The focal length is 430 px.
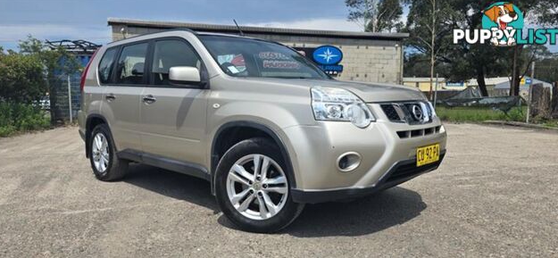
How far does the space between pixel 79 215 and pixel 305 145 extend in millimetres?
2337

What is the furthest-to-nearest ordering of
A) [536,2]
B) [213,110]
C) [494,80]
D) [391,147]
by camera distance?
[494,80] → [536,2] → [213,110] → [391,147]

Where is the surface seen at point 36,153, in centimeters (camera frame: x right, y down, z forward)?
(-459, 46, 807)

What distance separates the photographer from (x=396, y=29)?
37796 millimetres

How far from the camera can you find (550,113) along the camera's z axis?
45.1ft

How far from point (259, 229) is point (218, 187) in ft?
1.65

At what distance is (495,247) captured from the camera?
3127 millimetres

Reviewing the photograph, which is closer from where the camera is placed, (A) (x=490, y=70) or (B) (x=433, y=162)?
(B) (x=433, y=162)

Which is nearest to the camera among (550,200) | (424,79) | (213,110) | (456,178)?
(213,110)

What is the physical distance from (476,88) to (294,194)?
46.8 meters

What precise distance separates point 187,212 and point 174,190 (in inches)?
37.7

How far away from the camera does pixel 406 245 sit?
125 inches

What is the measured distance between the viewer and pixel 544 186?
504 cm

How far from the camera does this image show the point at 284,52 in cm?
472

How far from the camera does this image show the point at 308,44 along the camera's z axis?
59.0 feet

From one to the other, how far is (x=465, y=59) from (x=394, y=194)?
33.0 metres

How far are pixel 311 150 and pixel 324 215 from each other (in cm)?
108

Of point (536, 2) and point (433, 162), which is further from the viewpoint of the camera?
point (536, 2)

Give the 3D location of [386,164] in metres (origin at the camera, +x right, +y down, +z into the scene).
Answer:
(0.79, 0.26, 3.14)

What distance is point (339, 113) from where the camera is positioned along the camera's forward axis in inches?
122

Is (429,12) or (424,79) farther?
(424,79)

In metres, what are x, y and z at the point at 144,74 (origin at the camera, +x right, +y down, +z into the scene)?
(-1.44, -0.58, 4.58)

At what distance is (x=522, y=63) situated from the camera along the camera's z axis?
36004 mm
